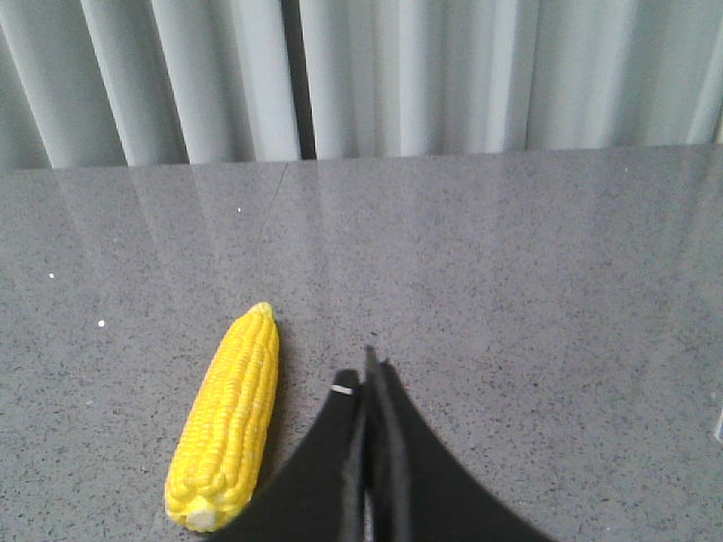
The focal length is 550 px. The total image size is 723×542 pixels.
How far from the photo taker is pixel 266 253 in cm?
55.5

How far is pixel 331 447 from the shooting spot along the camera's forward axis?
82 mm

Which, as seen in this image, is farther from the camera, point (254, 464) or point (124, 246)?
point (124, 246)

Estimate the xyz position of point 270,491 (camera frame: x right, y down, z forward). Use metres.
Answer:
(-0.011, 0.030, 0.072)

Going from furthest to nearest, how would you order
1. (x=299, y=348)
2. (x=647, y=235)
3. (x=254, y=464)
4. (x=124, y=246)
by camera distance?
1. (x=124, y=246)
2. (x=647, y=235)
3. (x=299, y=348)
4. (x=254, y=464)

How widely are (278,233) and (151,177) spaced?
0.794ft

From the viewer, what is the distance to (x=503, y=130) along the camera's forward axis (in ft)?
2.358

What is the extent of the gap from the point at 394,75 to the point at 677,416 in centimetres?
50.0

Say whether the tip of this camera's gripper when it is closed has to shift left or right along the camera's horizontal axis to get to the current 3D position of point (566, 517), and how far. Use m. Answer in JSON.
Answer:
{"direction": "right", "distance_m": 0.111}

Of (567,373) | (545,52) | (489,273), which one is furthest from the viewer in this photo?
(545,52)

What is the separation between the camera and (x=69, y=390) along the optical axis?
1.339 ft

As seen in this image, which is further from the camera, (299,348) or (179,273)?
(179,273)

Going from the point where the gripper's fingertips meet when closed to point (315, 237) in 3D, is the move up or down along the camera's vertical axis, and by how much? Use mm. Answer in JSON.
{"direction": "up", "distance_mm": 53}

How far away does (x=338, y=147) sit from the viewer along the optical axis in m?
0.762

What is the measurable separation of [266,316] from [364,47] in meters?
0.421

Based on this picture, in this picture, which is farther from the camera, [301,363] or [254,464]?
[301,363]

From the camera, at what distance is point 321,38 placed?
681 millimetres

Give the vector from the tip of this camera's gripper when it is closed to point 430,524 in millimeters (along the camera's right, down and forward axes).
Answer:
(5, -2, -53)

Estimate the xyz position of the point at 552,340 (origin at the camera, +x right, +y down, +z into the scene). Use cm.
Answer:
(14.8, 6.3, 42.4)

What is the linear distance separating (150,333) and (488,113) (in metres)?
0.492

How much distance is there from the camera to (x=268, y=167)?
73.2cm

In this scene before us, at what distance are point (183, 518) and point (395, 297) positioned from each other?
0.247 m

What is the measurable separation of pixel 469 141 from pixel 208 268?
394mm

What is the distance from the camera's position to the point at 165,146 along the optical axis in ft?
2.562

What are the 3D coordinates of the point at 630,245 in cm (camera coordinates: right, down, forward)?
(25.7, -1.2, 52.7)

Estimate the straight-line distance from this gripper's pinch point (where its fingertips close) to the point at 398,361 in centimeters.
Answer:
30.3

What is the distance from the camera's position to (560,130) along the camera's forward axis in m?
0.735
